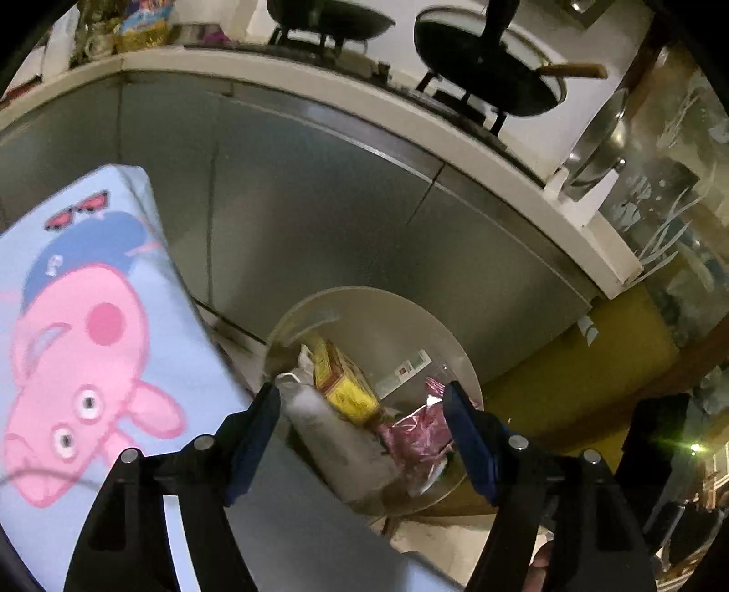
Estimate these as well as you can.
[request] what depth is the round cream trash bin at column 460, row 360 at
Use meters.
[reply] 0.287
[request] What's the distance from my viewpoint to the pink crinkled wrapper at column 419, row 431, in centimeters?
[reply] 21.2
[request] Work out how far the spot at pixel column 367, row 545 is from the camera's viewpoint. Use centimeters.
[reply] 11.7
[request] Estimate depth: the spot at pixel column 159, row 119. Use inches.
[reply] 14.3
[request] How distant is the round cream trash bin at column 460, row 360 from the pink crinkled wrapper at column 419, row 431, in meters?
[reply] 0.107
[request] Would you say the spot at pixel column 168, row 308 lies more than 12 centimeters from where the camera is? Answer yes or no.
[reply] Yes
